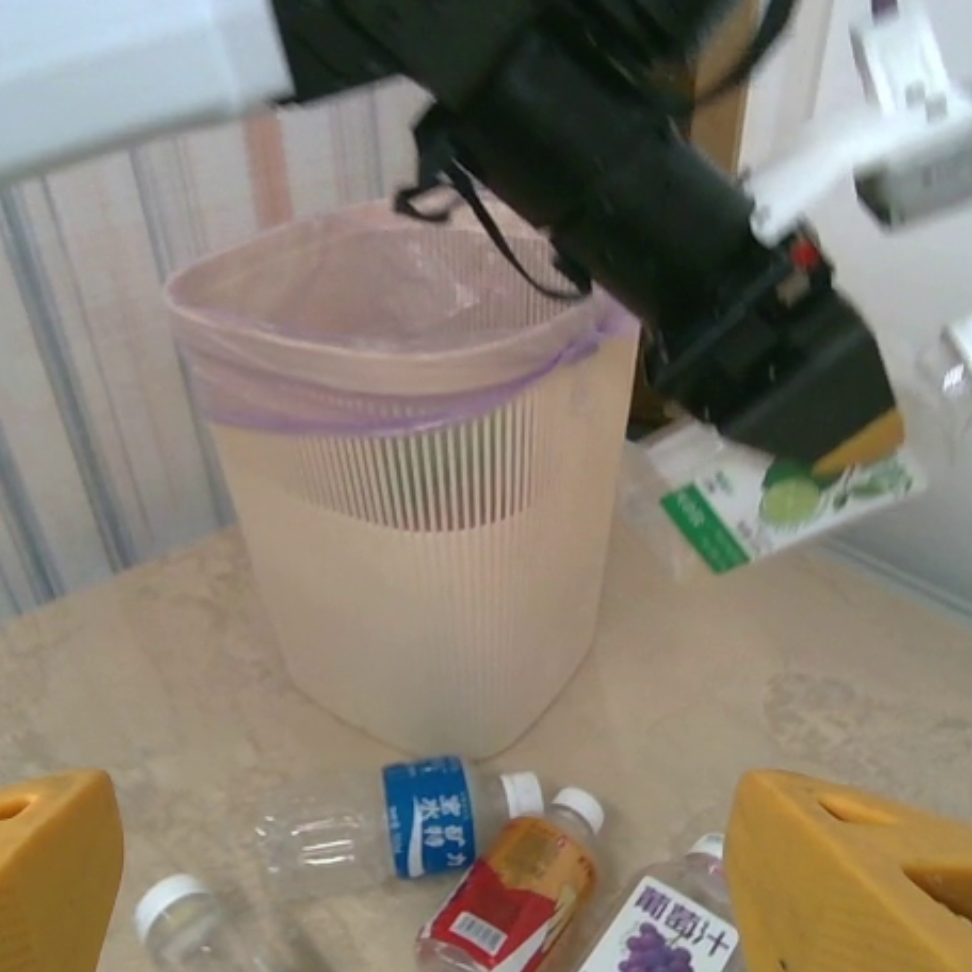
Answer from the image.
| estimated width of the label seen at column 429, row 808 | 1.8 in. |
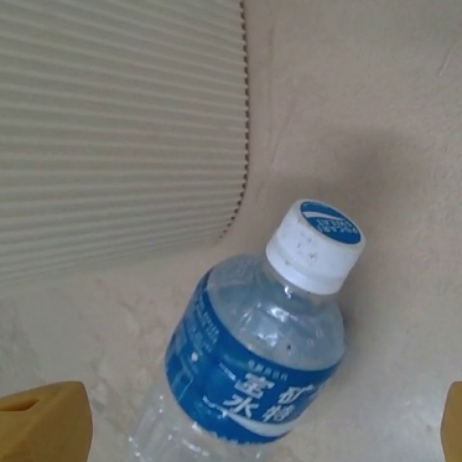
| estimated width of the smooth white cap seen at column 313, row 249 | 1.1 in. |
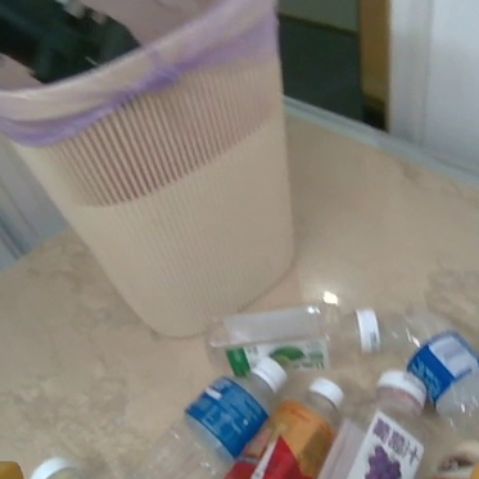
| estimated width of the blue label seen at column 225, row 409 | 2.2 in. |
